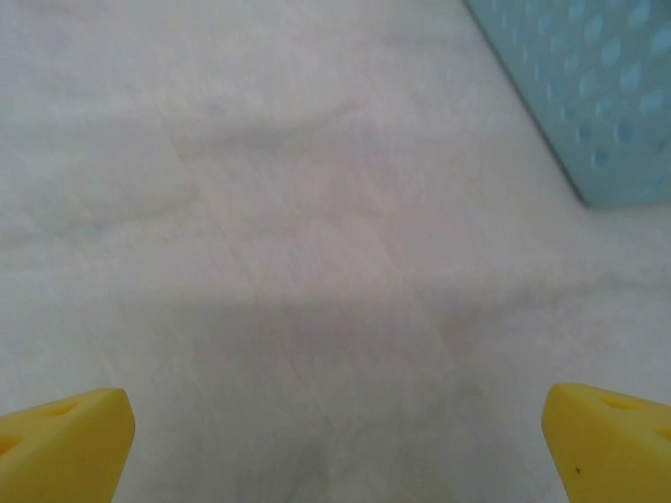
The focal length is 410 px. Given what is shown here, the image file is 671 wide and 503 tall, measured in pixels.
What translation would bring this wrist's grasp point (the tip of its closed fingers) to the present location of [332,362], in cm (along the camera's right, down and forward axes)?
(-0.1, 0.4, 5.6)

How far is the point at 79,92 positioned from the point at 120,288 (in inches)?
4.38

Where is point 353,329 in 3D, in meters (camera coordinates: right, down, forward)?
(0.009, 0.029, 0.156)

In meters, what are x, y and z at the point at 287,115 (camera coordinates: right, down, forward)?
(-0.021, -0.069, 0.206)

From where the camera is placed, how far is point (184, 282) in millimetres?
158

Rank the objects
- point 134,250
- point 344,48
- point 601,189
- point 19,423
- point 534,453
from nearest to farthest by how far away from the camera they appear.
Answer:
point 19,423 → point 534,453 → point 134,250 → point 601,189 → point 344,48

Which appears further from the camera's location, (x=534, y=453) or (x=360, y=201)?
(x=360, y=201)

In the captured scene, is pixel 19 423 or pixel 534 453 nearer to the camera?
pixel 19 423

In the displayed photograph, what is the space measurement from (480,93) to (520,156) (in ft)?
0.153

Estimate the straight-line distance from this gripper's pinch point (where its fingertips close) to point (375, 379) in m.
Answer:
0.058

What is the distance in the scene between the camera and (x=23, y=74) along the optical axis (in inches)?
7.91

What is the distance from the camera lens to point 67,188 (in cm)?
17.3

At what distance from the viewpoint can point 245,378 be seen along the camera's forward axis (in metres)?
0.143

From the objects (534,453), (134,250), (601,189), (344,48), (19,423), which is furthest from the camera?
(344,48)

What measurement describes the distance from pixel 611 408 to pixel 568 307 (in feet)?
0.343

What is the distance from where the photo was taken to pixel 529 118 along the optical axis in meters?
0.224

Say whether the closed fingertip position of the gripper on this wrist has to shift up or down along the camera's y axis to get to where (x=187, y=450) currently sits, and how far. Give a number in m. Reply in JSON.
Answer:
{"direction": "down", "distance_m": 0.028}

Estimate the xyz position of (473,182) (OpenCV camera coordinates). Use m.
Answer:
(0.069, -0.034, 0.197)

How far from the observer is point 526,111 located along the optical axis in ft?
0.742

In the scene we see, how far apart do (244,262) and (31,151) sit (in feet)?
0.360

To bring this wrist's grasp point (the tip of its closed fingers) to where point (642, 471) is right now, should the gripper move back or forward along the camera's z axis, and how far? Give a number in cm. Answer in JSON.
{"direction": "back", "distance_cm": 2.7}

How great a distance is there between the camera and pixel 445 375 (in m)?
0.151

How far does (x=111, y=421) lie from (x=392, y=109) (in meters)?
0.188

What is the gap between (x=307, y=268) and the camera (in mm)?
166

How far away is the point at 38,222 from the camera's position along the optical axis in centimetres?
16.3

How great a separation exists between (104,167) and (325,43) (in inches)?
5.49
